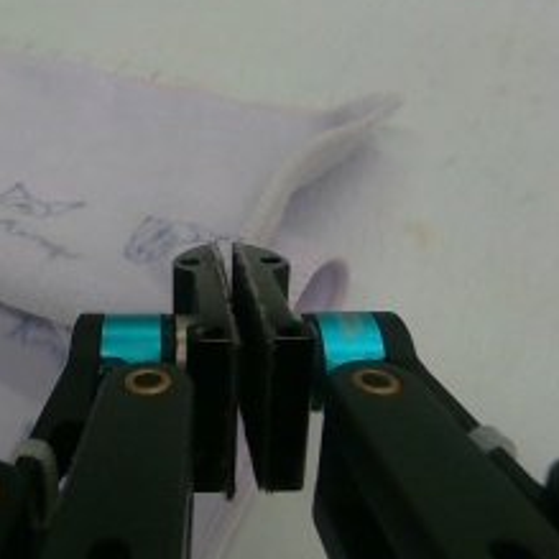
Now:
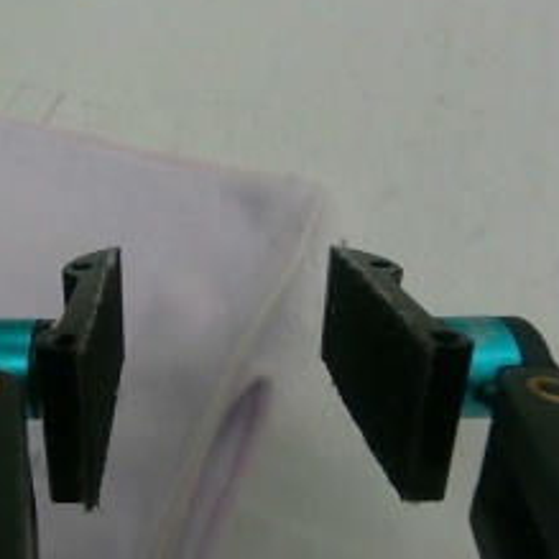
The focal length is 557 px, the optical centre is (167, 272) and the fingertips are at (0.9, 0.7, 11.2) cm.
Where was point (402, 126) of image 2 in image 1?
[463, 109]
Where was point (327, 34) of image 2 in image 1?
[399, 33]
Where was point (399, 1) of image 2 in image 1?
[466, 10]
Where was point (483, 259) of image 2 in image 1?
[532, 217]
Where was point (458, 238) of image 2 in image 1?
[510, 199]
